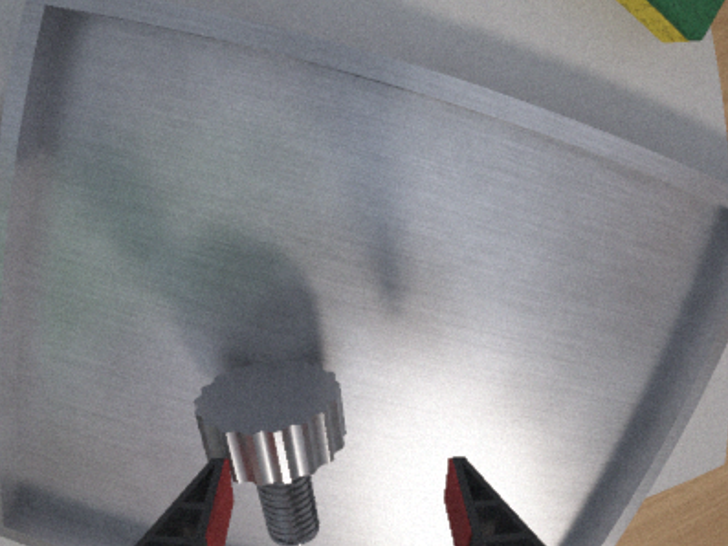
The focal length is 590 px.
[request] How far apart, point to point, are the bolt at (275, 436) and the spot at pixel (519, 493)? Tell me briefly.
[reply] My estimate is 5.0 in.
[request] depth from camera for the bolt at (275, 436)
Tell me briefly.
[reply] The camera is 6.4 in from the bolt at (275, 436).
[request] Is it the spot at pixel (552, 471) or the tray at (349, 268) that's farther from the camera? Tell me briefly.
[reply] The spot at pixel (552, 471) is the farther one.
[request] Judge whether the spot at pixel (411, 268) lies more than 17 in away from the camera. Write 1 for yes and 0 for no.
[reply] 0
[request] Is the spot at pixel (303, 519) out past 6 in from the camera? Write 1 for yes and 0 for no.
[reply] 1
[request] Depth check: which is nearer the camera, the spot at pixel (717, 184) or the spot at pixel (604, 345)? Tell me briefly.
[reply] The spot at pixel (717, 184) is nearer the lens.
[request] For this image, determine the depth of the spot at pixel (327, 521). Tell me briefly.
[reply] That's 9.2 in.
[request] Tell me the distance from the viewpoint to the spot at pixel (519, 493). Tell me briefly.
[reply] Depth: 9.3 in.
